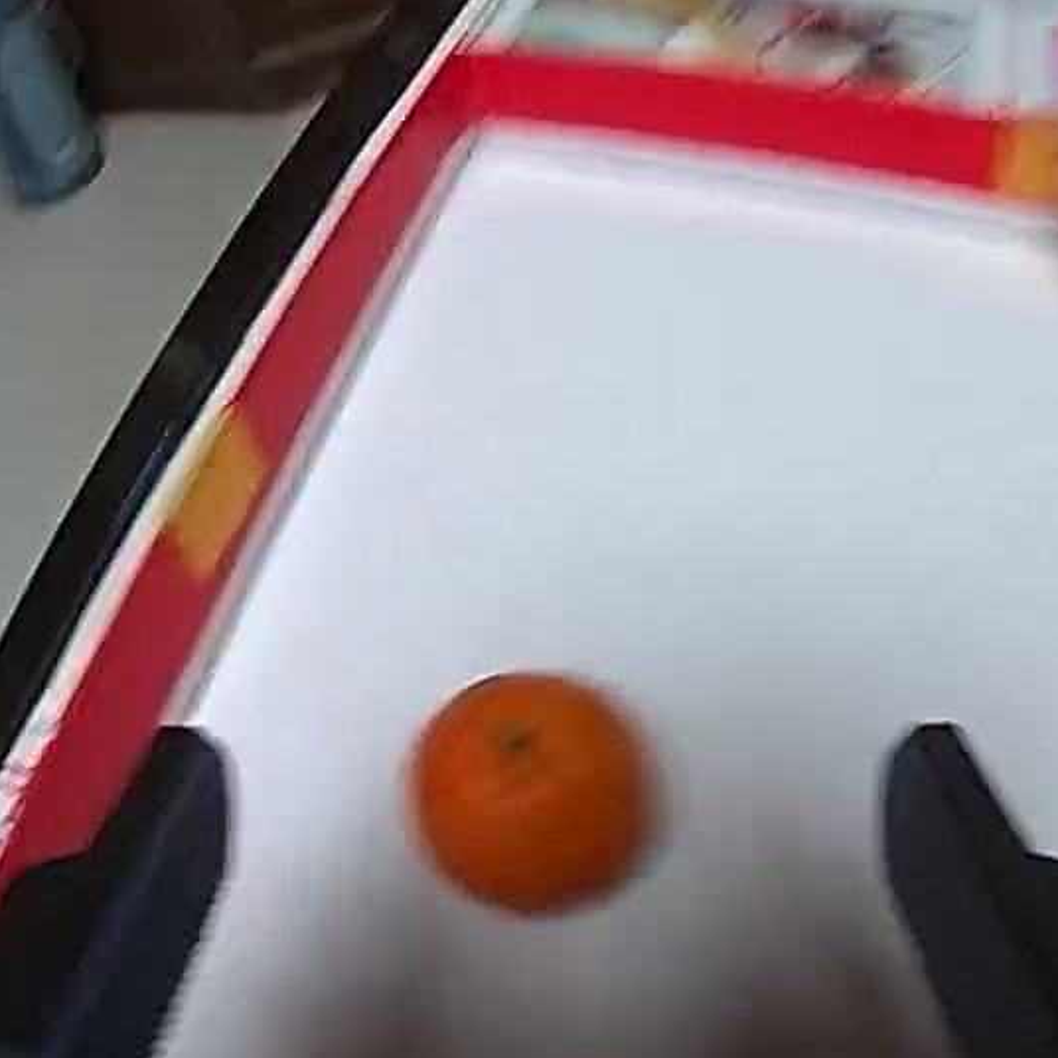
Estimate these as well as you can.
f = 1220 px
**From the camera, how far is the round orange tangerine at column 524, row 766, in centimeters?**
approx. 15.1 cm

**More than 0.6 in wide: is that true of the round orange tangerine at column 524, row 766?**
yes

